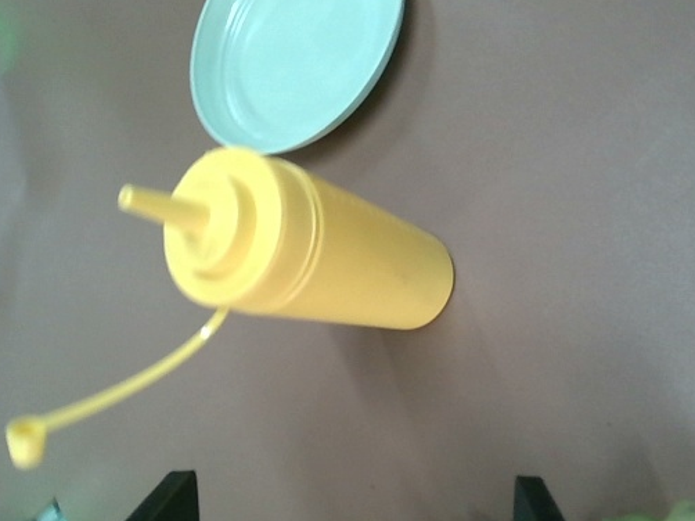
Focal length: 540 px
Operator: how far is the yellow squeeze bottle at [263, 239] off the gripper line vertically in the hand cam
(Unit: meters) Number only. Count up as positive.
Robot: 0.075
Operator: What depth does the camera see the yellow squeeze bottle at [263, 239] at? (Unit: meters) Number only.
Robot: 0.190
Operator: Which way, and how far, should the hand shift sideways to be centered on the yellow squeeze bottle at [263, 239]? (Unit: meters) Number only. Positive means right.
Robot: -0.035
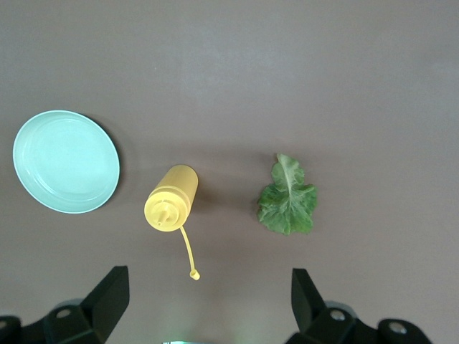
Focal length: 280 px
Operator: What depth does the camera see the yellow squeeze bottle at [168, 204] at? (Unit: meters) Number only.
Robot: 0.379
Operator: Which way, and how far, should the hand shift sideways to be centered on the yellow squeeze bottle at [168, 204]? (Unit: meters) Number only. Positive means right.
Robot: -0.073
